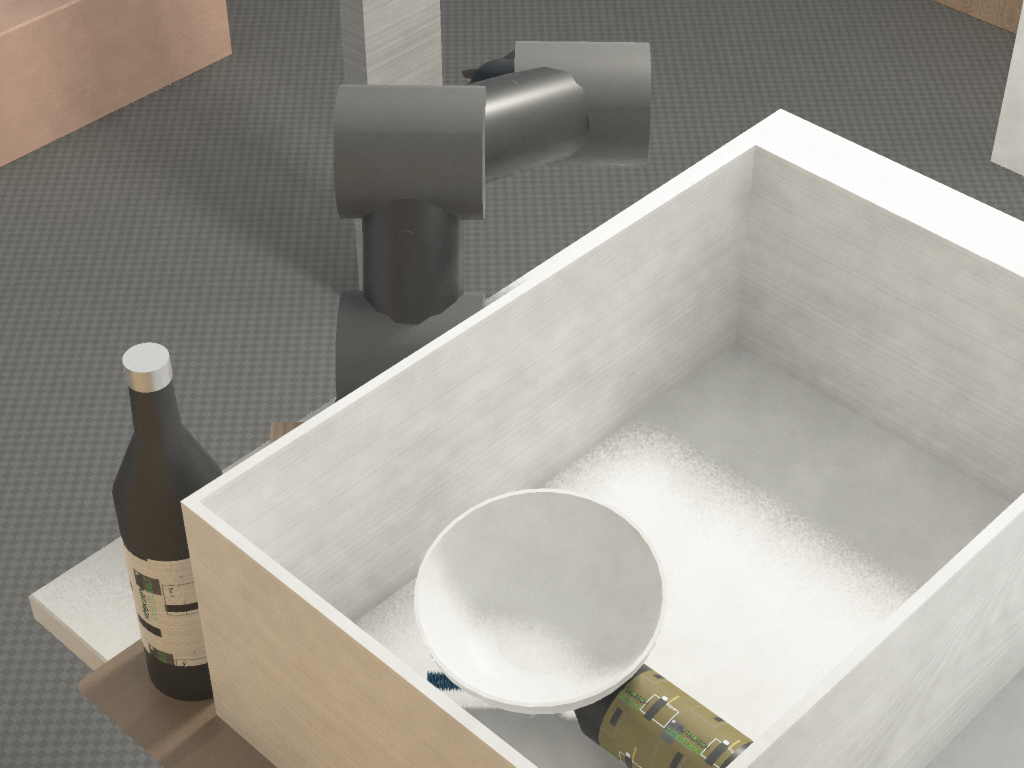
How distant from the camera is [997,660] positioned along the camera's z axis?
1.311 meters

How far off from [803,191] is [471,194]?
0.914ft

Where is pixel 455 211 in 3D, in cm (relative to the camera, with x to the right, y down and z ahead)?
(-4.5, -13.7, 144.9)

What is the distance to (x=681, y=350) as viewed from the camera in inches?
62.27

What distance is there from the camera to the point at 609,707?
4.159 feet

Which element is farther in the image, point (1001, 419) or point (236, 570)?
point (1001, 419)

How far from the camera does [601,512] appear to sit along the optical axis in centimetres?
131.8

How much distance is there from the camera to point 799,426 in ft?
5.150

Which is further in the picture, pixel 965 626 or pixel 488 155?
pixel 488 155

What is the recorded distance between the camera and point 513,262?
3054 millimetres

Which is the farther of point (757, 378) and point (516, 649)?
point (757, 378)

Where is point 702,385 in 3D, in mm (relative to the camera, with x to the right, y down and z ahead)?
(168, 1, 1610)

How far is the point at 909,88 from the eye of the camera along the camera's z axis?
3463 mm

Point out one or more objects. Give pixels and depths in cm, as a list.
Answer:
- bowl (540, 600): 132.6 cm

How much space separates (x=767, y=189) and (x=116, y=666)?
652 millimetres

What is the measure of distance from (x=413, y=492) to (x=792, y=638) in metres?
0.309

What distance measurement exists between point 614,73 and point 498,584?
1.557 feet

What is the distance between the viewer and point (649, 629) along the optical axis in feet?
4.186
